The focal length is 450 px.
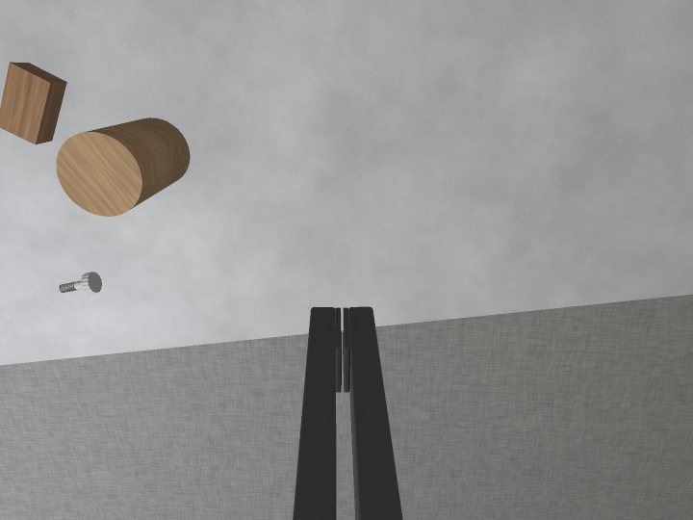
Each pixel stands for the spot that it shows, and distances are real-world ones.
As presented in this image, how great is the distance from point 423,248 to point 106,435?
11.54 inches

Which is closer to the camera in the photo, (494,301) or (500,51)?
(500,51)

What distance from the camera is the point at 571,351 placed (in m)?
0.321

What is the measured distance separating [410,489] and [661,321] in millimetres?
232

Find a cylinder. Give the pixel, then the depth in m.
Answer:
[121, 165], 0.208 m

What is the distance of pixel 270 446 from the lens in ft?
1.186

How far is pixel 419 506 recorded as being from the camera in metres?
0.384

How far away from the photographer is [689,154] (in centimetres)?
26.5

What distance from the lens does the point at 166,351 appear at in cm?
32.8

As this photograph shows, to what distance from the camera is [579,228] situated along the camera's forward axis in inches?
11.17

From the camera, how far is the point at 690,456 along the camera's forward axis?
35.7 cm

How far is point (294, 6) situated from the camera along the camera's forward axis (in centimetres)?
23.9

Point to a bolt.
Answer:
(87, 283)

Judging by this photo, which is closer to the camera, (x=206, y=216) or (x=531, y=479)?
(x=206, y=216)

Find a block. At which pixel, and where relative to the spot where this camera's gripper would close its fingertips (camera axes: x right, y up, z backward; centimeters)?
(31, 102), offset (-17.1, 11.3, -6.7)

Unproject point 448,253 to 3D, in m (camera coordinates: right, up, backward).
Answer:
(0.066, 0.004, -0.292)

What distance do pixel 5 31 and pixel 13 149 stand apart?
6.6 centimetres

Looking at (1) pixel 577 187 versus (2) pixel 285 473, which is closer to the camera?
(1) pixel 577 187

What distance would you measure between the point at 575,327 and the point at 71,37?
1.182 ft

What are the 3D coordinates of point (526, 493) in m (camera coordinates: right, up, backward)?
(0.151, -0.195, -0.376)
